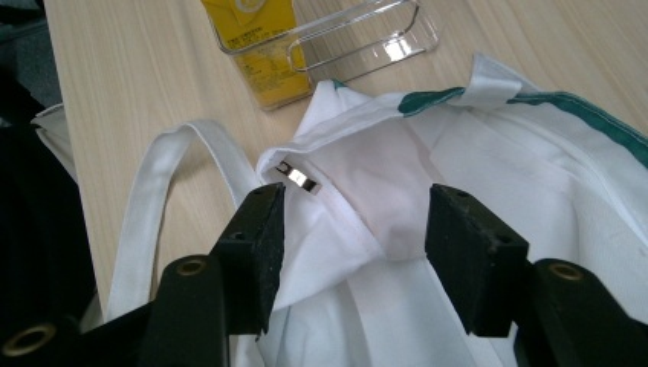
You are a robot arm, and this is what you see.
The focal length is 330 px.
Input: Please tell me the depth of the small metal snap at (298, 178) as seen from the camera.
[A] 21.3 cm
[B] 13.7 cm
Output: [A] 21.3 cm
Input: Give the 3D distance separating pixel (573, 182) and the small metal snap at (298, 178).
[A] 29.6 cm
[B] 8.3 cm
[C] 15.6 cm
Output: [C] 15.6 cm
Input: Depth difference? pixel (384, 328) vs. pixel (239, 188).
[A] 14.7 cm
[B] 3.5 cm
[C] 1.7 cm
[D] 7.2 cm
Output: [B] 3.5 cm
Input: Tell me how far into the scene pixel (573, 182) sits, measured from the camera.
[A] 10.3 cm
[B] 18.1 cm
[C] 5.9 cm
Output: [B] 18.1 cm
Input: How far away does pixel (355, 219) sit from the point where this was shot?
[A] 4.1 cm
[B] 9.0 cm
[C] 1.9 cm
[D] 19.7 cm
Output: [D] 19.7 cm
